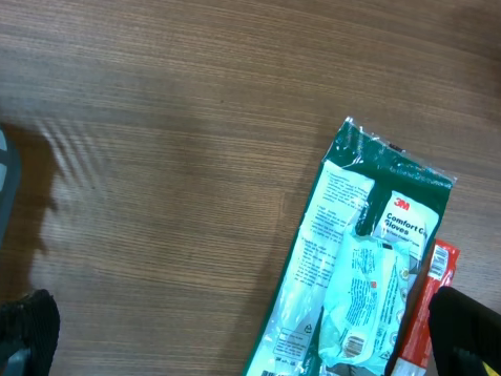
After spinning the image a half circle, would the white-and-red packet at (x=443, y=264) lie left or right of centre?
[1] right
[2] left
2
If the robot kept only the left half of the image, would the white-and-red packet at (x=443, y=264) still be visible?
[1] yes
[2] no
2
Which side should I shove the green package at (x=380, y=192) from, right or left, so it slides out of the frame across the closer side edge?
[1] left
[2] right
1
